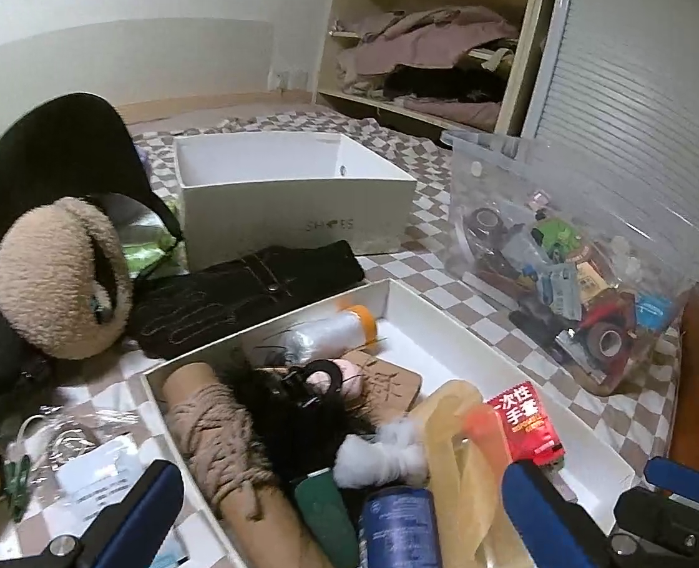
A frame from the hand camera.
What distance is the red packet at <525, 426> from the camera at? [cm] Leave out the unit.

24.7

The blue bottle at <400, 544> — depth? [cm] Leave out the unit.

17.4

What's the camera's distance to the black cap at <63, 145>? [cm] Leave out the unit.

27.9

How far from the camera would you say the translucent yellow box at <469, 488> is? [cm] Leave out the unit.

21.7

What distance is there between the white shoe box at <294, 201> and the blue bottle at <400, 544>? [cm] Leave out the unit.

38.0

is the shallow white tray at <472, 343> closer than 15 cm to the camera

no

